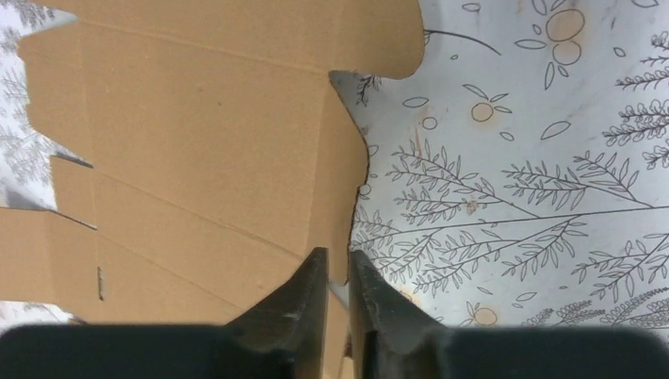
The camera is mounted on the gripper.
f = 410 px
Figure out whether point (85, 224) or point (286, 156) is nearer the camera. point (286, 156)
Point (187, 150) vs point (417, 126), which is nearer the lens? point (417, 126)
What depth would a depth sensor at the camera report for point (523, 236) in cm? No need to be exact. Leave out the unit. 18
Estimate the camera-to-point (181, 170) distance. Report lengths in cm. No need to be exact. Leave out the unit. 24
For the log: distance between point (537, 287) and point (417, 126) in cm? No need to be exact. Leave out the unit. 9
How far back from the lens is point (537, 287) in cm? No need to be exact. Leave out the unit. 18
